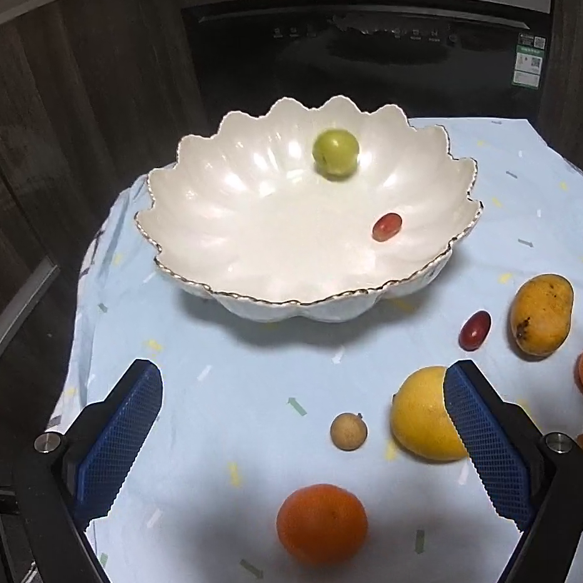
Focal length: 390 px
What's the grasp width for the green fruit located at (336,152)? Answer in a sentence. My estimate is 4.6 centimeters.
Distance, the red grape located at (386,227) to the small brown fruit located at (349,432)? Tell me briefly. About 17.7 centimeters, straight-line.
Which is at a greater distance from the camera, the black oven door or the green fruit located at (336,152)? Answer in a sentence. I'd go with the black oven door.
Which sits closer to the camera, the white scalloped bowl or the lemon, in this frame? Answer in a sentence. The nearer one is the lemon.
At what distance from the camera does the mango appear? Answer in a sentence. That's 22.3 centimeters.
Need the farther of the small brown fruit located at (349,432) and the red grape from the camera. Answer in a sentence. The red grape lies farther out.
